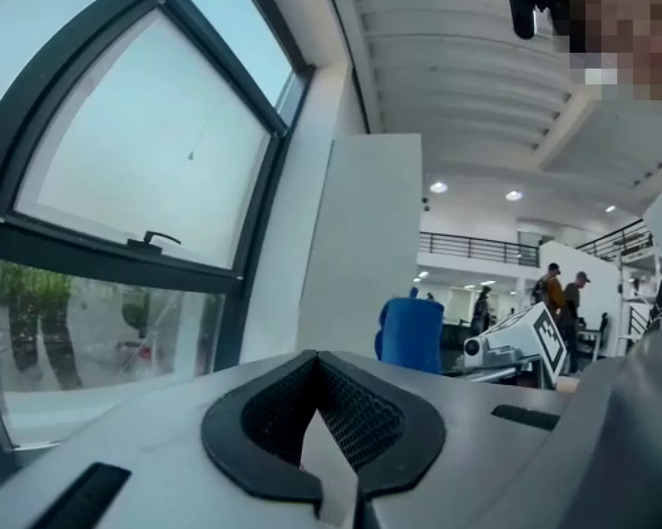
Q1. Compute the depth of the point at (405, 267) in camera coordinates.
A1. 698 millimetres

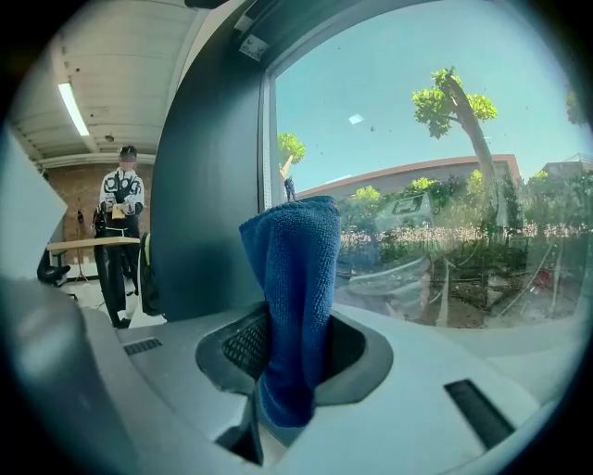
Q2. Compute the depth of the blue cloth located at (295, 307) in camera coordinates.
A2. 75 millimetres

